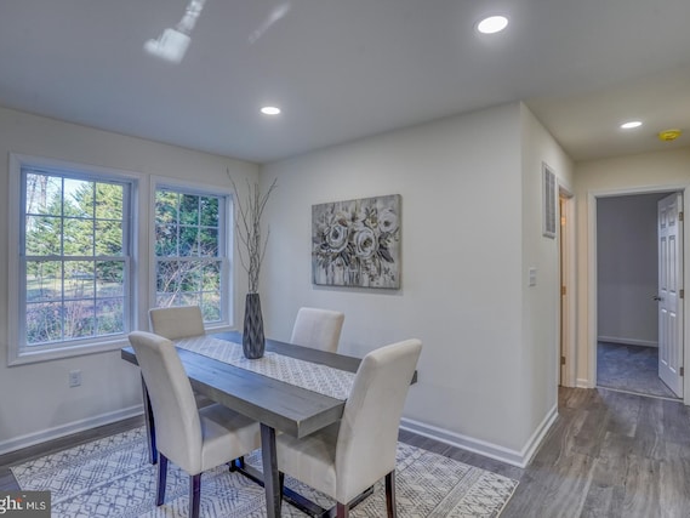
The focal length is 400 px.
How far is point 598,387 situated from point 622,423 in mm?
1012

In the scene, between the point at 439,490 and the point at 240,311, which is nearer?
the point at 439,490

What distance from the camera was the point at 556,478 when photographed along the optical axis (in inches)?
94.6

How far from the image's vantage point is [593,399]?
3771mm

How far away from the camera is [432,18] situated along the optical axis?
1.73 meters

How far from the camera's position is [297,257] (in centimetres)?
406

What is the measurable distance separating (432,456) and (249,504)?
1.23m

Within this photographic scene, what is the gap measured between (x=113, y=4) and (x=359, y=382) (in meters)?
1.88

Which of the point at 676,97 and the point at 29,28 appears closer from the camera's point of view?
the point at 29,28

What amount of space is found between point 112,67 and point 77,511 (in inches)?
95.1

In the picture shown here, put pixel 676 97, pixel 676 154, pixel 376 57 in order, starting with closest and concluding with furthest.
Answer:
pixel 376 57
pixel 676 97
pixel 676 154

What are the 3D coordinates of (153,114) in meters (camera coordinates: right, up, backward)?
(-1.41, 1.06, -2.95)

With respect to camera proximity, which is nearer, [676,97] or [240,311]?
[676,97]

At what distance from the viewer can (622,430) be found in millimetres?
3092

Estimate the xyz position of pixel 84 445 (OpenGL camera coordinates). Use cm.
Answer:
(-188, -135, -290)

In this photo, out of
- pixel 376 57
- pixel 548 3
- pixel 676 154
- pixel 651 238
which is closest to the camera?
pixel 548 3

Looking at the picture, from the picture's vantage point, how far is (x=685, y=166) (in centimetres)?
358

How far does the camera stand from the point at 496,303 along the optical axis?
2676 mm

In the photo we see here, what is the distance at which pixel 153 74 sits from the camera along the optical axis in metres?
2.32

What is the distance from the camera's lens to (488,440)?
2.71 m

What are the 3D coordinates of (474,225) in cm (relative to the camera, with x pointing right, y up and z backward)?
(92, 24, -279)

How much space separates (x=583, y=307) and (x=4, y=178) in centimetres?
518

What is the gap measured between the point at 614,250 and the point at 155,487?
6.95 metres
